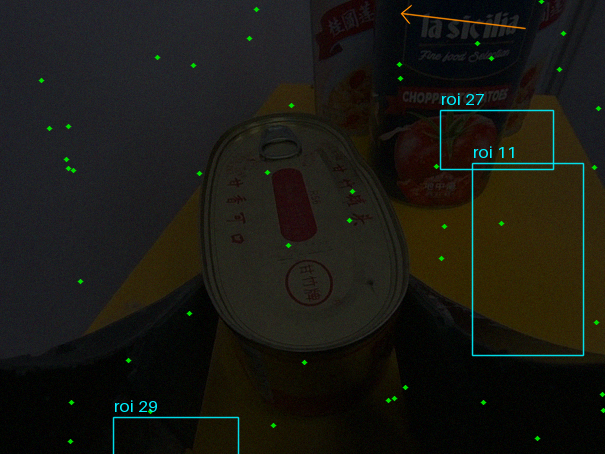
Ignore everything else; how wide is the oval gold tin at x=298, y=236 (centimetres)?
approximately 7.0 cm
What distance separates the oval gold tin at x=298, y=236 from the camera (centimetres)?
approximately 13.1 cm
